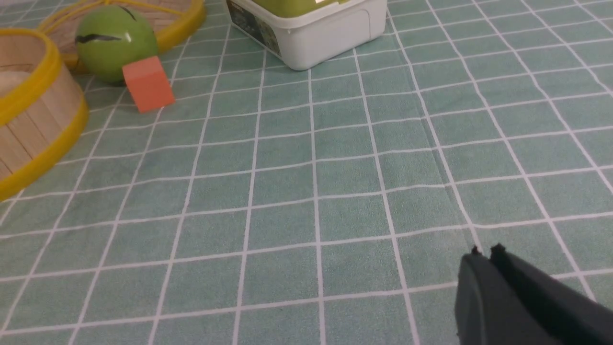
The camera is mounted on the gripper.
Find the distance between point (x=291, y=29) and point (x=186, y=234). Give it in cm. Number only.
21

Point (x=139, y=195) or point (x=291, y=29), farther from camera?
point (x=291, y=29)

Can you tell how far point (x=164, y=220) is from the camera (cm)? Number only.
32

I want to know how far point (x=391, y=218) is from the camera. Give it in cm. Number only.
29

depth of point (x=186, y=234)
Give it in cm. Number only.
30

Is it more than 60cm from the camera to point (x=348, y=183)?
no

Point (x=136, y=283) — depth (cm)? Number only.
28

